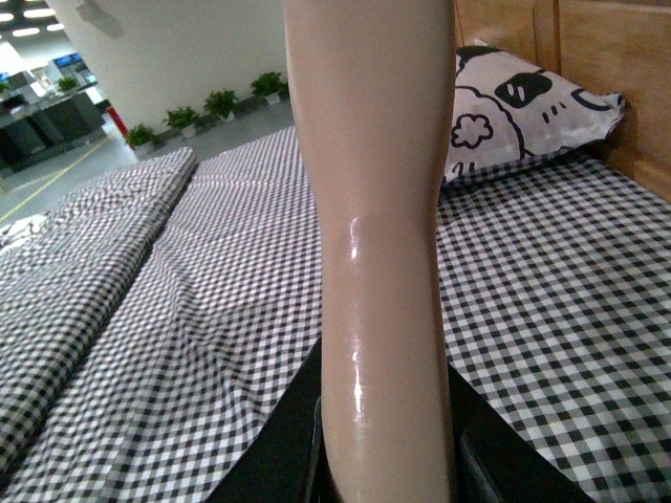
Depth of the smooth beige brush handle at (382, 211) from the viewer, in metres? Around 0.083 metres.
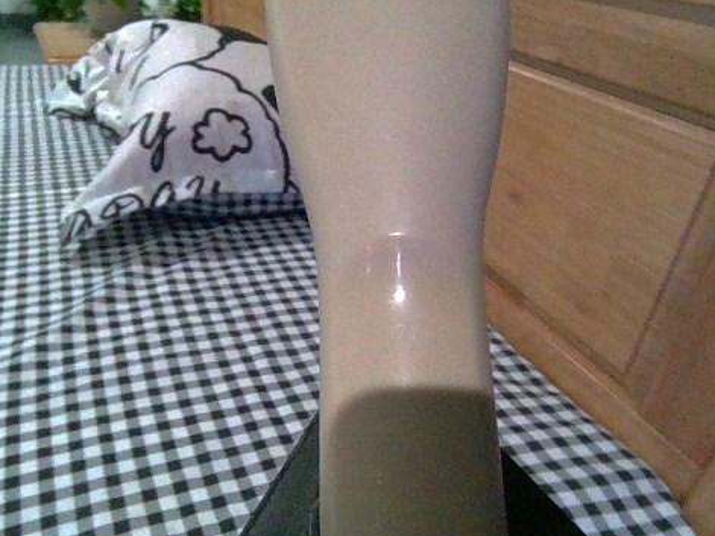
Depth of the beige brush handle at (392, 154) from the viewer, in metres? Around 0.085 metres.
